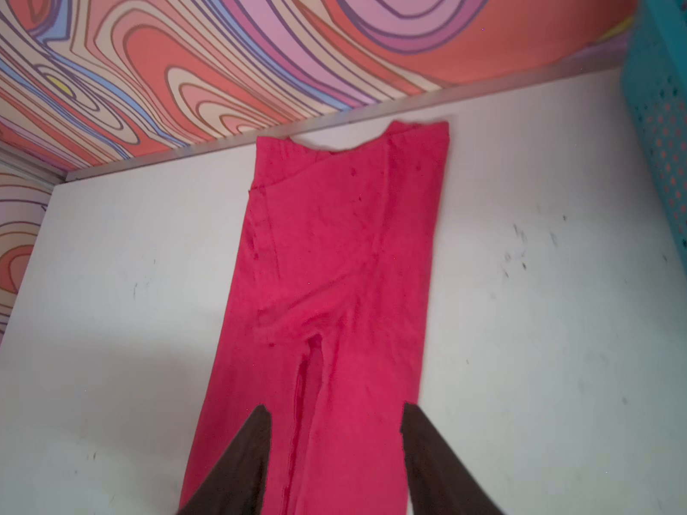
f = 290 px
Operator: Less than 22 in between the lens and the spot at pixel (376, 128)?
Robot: yes
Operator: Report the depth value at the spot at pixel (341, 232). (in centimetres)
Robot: 33.2 cm
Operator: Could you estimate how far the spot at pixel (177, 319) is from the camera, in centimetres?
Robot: 37.5 cm
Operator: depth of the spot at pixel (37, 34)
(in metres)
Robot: 0.328 m
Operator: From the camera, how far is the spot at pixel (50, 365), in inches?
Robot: 16.8 in
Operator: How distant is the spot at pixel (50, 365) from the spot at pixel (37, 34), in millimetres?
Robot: 423 mm
